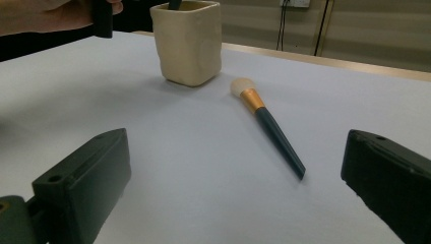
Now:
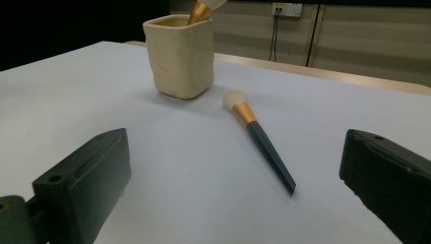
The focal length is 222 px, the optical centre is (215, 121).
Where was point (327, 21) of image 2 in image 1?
[337, 12]
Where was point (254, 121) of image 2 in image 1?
[263, 107]
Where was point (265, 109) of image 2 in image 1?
[274, 96]
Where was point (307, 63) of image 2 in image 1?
[315, 52]
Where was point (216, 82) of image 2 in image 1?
[223, 70]
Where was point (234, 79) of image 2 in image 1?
[241, 67]
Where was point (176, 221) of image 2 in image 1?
[184, 203]
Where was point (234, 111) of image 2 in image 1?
[242, 97]
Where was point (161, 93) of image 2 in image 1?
[167, 80]
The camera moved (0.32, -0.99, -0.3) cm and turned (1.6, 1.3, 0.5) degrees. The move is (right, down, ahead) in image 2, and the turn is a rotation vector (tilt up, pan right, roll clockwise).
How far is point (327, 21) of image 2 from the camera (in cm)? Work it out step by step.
In image 1: (337, 12)
Lens distortion: small
Corrected for the turn = (337, 12) rotated by (-1.6, -1.3, -0.5) degrees = (328, 20)
Disparity in x = 328 − 327 = 1 px, too small to triangulate
Estimated depth ≈ 129.1 cm
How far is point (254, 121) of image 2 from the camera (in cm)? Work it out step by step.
In image 1: (263, 107)
Lens distortion: small
Corrected for the turn = (263, 107) rotated by (-1.6, -1.3, -0.5) degrees = (258, 113)
Disparity in y = 113 − 121 = -8 px, too small to triangulate
Estimated depth ≈ 26.6 cm
